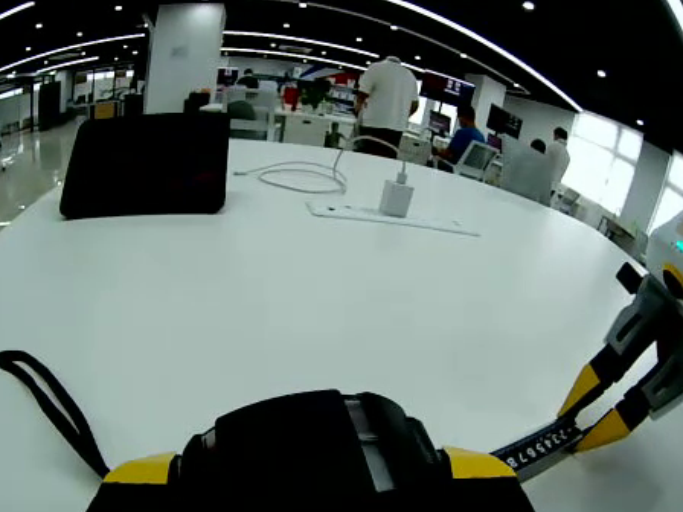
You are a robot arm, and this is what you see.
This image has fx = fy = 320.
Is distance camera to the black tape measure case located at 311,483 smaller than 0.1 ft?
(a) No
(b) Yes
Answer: a
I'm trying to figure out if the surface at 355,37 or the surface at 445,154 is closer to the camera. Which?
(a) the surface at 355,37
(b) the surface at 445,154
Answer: b
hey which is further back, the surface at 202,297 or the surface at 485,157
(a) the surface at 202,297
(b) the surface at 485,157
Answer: b
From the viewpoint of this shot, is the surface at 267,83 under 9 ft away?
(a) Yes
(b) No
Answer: b
